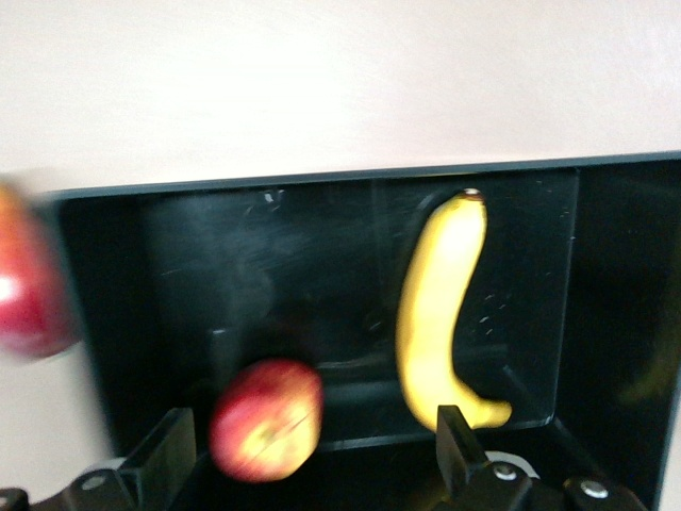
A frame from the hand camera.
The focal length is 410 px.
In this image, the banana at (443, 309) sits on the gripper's right.
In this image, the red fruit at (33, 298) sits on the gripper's left.
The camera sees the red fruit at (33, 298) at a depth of 23.8 cm.
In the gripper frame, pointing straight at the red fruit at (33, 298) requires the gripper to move up.
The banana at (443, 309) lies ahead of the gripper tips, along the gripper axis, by 11.7 cm.
